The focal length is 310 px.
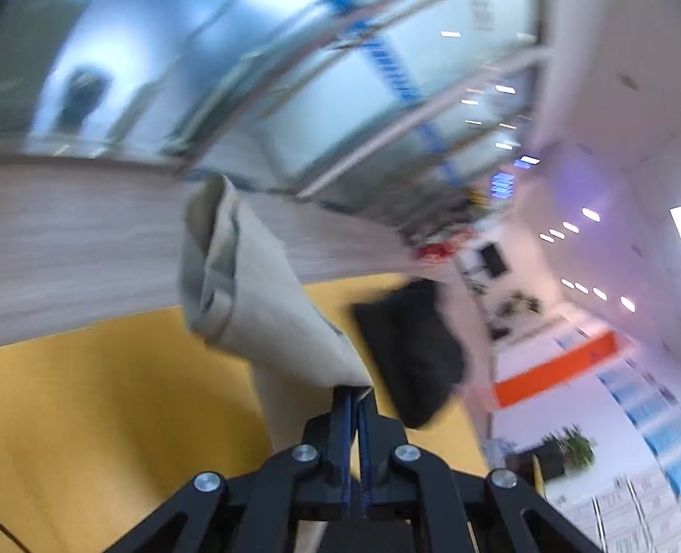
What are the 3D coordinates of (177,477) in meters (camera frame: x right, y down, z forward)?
(-0.137, 0.160, 0.189)

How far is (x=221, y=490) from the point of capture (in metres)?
0.056

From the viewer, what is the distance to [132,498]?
150mm

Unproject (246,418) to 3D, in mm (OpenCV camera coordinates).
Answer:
(-95, 140, 278)

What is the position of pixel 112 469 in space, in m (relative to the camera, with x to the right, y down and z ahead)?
(-0.176, 0.139, 0.152)

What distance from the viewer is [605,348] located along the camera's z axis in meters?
2.839

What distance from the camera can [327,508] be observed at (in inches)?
2.31

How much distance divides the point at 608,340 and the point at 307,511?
449.5 cm

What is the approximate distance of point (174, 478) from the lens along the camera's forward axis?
0.611 feet

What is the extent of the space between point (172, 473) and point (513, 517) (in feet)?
0.826

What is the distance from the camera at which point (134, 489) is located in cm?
15.6

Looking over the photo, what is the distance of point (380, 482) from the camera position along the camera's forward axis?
0.064 meters

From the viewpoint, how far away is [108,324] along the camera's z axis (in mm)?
213

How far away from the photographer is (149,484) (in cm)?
16.8
